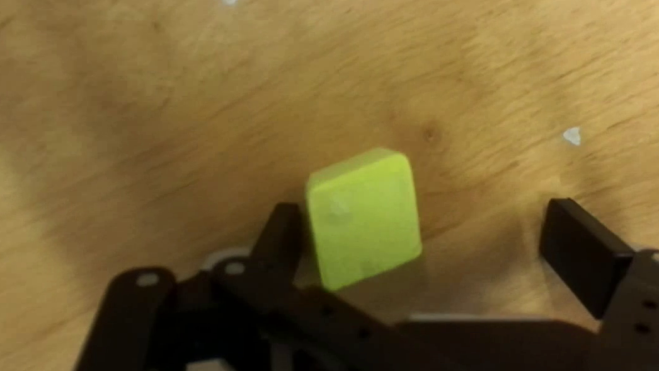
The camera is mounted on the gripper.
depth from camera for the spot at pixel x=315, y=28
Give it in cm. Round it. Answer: About 16 centimetres
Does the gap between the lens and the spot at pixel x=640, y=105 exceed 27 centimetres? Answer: No
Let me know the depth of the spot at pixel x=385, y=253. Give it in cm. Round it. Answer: About 15 centimetres
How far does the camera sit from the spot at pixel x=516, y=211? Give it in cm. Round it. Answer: About 17 centimetres
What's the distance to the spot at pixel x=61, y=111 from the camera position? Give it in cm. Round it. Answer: About 16 centimetres
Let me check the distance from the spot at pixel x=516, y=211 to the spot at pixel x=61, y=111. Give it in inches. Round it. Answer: About 6 inches
